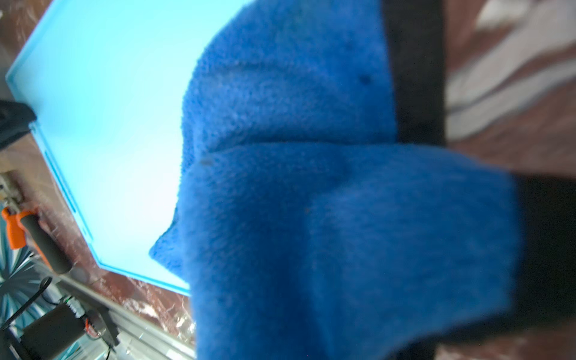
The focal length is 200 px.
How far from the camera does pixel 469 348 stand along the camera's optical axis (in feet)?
0.246

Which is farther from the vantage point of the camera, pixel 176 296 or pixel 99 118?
pixel 176 296

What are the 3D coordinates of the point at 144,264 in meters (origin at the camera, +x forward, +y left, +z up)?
(0.188, 0.129, -0.076)

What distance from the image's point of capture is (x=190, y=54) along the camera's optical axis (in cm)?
8.8

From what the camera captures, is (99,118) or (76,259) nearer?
(99,118)

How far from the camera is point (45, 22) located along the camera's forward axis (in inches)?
5.16

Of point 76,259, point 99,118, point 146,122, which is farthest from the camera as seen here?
point 76,259

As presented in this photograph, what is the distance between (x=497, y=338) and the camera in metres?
0.069

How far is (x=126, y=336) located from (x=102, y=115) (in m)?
0.326

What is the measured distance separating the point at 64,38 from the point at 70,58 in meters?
0.010

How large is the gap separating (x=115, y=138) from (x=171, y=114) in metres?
0.066

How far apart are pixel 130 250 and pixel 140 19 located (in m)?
0.184

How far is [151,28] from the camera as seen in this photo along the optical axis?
0.307 ft

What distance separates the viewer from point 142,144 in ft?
0.413

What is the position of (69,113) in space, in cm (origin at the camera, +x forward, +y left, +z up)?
(15.7, 16.6, 4.6)

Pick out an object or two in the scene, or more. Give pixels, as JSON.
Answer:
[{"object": "cloth", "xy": [311, 186]}]

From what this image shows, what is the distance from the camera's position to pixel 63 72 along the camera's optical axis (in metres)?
0.141

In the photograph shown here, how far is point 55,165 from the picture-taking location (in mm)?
208
